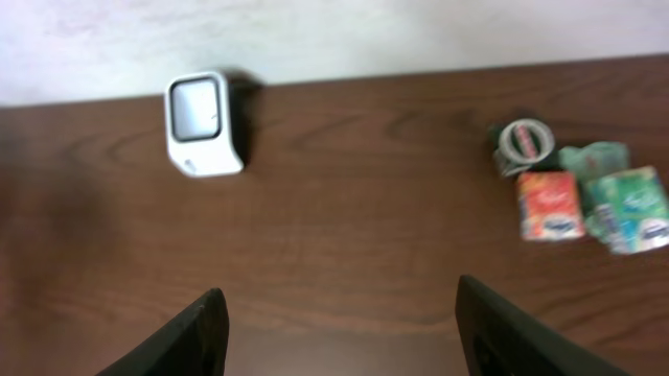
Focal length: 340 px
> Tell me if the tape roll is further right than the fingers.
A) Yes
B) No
A
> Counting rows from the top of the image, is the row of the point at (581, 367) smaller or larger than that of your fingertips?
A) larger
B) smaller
A
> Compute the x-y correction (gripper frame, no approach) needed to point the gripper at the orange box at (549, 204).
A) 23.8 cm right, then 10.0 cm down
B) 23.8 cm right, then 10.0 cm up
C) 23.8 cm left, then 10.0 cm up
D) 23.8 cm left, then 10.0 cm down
A
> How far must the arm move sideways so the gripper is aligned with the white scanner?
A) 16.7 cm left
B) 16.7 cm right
A
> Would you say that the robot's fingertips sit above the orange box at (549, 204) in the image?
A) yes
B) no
B
